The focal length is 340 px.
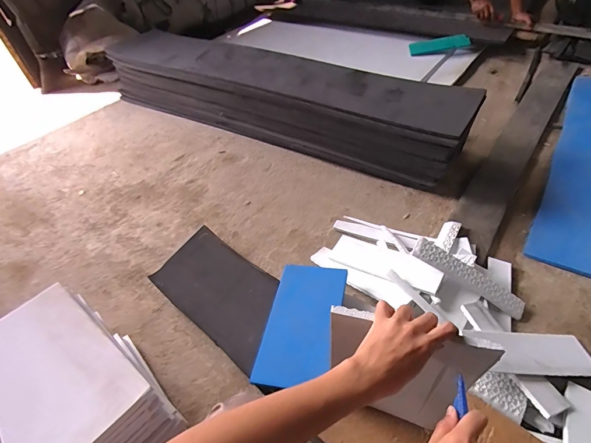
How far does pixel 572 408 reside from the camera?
1.997ft

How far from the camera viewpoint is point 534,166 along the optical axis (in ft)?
3.642

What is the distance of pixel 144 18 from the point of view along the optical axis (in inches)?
86.10

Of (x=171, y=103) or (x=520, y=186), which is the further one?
(x=171, y=103)

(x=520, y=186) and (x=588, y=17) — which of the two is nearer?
(x=520, y=186)

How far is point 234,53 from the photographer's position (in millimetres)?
1431

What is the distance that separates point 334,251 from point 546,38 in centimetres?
175.4

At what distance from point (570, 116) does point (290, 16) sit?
5.750ft

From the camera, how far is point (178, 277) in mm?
837

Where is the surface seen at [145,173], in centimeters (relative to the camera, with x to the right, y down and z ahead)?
(-54.3, -17.4, 122.8)

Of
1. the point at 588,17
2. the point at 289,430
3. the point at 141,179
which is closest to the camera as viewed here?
the point at 289,430

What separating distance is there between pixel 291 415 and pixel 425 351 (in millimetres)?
162

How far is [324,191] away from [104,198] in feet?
2.437

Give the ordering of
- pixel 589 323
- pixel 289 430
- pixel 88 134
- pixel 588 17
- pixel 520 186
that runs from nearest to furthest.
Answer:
1. pixel 289 430
2. pixel 589 323
3. pixel 520 186
4. pixel 88 134
5. pixel 588 17

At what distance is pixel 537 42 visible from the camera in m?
1.719

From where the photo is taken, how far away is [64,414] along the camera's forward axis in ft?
1.442

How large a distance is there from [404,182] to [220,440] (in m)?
0.986

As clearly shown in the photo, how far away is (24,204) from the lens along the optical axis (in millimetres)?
1160

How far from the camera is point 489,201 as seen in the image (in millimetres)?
999

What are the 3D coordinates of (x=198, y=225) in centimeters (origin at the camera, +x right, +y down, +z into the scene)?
(-29.9, 1.2, 104.6)

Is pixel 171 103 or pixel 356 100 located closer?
pixel 356 100

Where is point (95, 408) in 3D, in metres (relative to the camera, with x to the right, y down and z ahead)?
(-0.259, 0.243, 0.440)

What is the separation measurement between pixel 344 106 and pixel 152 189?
2.295ft
